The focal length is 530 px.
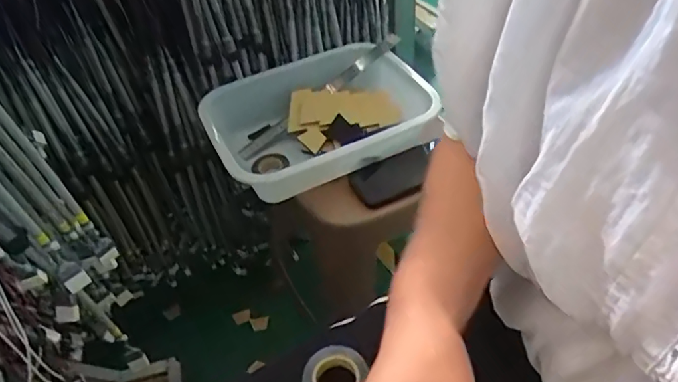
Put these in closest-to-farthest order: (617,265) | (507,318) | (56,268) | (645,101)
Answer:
(645,101), (617,265), (507,318), (56,268)

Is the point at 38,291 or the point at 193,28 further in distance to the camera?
the point at 193,28

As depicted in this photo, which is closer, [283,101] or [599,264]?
[599,264]

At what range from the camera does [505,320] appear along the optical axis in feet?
1.26

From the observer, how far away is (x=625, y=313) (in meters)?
0.25

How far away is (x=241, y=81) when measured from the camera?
0.85 m

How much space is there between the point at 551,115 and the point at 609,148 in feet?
0.10

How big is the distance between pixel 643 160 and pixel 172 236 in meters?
1.08

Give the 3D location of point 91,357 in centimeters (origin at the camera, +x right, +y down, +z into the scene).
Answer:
(-45.0, 30.4, 97.0)

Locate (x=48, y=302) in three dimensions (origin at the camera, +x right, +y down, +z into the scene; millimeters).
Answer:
(-333, 128, 610)

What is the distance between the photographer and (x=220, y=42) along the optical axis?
805mm

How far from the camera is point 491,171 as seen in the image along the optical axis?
0.30 metres

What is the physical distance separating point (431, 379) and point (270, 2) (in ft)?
2.34

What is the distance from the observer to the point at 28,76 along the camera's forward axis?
2.588 feet

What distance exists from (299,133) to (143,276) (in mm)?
472

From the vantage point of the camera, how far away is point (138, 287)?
3.480 ft

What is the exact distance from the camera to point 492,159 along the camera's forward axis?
0.30m

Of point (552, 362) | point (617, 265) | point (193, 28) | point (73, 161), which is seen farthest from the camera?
point (73, 161)

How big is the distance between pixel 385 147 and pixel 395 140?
1.8cm

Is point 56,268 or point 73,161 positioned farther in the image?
point 73,161

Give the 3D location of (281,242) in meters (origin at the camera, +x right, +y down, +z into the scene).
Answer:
(-0.134, 0.122, 1.240)

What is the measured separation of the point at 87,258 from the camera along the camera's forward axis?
64.2cm

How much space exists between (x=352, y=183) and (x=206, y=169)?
276mm
